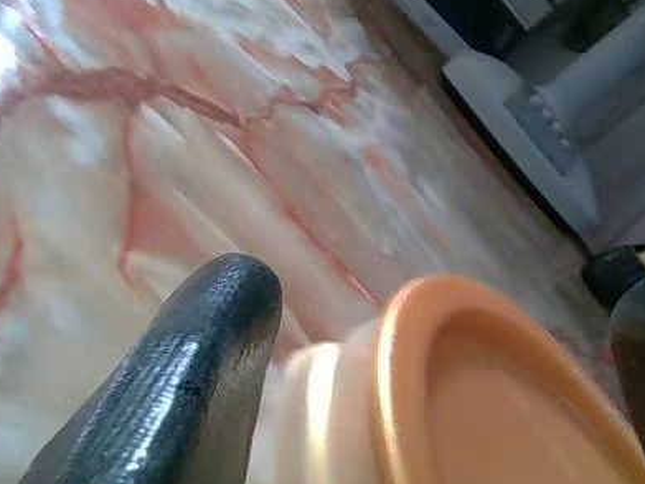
[INFO] point (281, 151) z-depth (inches): 12.0
[INFO] Distance (point (281, 151), point (324, 98)) (inches): 3.9
[INFO] point (145, 365) camera distance (inches): 2.8
[INFO] depth at point (68, 210) (inches): 7.4
